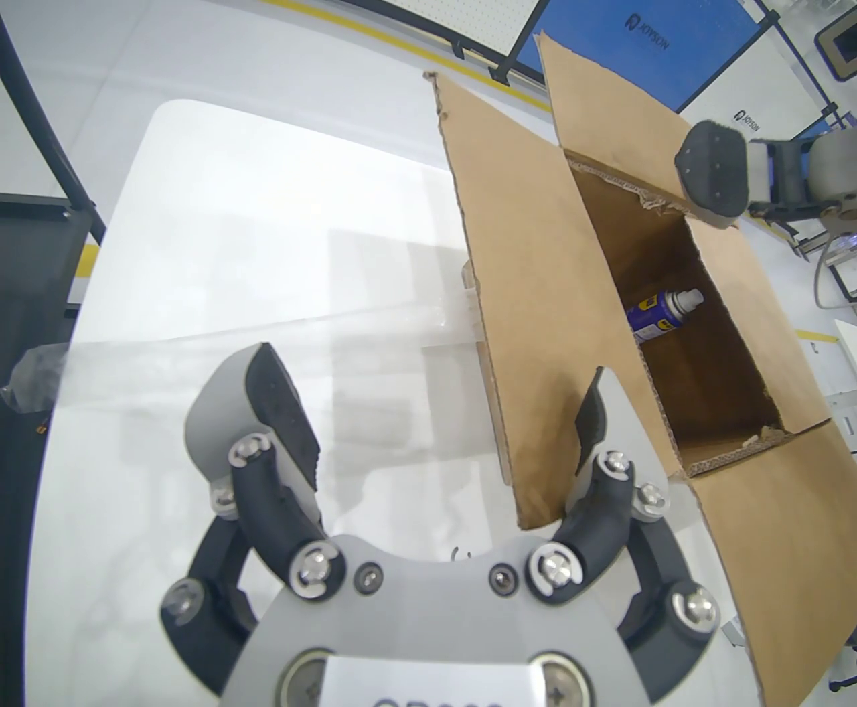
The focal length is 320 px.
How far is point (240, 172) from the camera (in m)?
0.298
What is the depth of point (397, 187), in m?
0.378
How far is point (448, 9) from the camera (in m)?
1.653
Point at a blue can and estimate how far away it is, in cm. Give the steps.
Pixel: (663, 313)
Edges: (657, 294), (674, 328)
Span in pixels = √((674 - 657)² + (328 - 294)²) = 38 px
Real span ≈ 4.1 cm
Distance = focal length × real span / span in pixels = 320 × 4.1 / 38 = 34.5 cm
